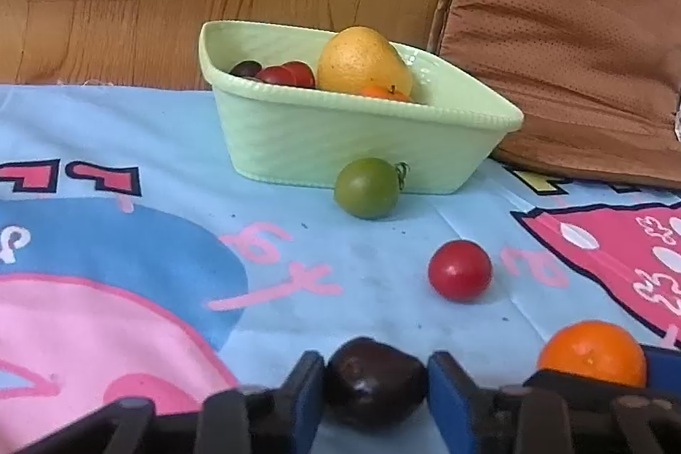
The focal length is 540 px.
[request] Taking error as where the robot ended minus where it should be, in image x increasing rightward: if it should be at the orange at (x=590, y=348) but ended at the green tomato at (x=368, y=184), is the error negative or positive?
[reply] negative
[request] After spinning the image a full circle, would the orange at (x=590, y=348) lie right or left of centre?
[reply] right
